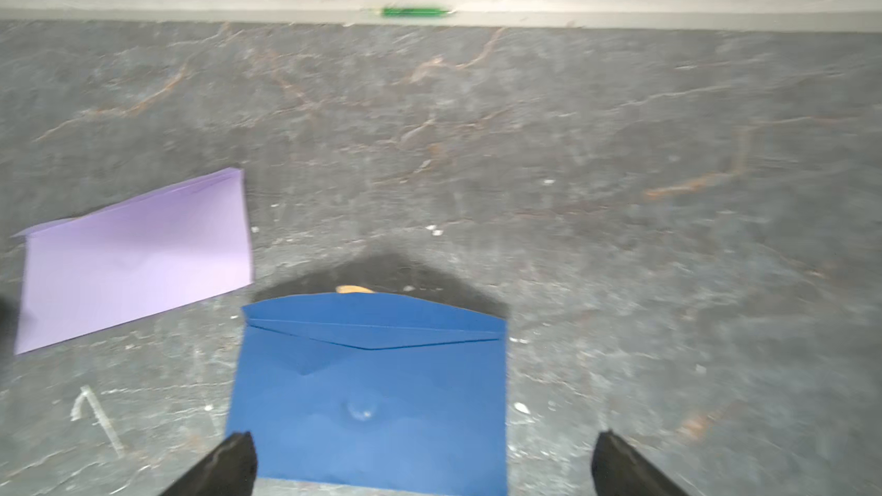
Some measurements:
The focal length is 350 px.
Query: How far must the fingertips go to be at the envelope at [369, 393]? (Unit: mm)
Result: 193 mm
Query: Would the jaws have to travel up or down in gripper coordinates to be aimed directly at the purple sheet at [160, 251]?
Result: down
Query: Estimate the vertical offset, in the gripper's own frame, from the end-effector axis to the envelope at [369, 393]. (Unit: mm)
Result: down 128 mm
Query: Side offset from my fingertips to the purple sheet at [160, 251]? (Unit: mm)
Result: left 248 mm
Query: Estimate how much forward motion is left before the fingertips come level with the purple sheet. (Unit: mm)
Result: 222 mm
